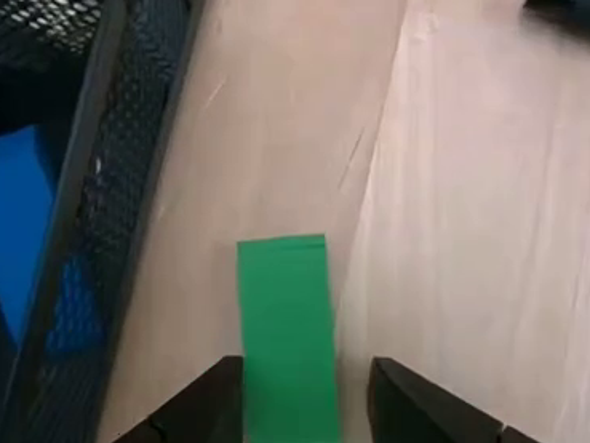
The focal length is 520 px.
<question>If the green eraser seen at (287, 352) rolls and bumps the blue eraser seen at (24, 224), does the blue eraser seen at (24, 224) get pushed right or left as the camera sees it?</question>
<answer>left</answer>
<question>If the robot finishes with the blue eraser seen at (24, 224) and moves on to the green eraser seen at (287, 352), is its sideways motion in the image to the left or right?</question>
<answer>right</answer>
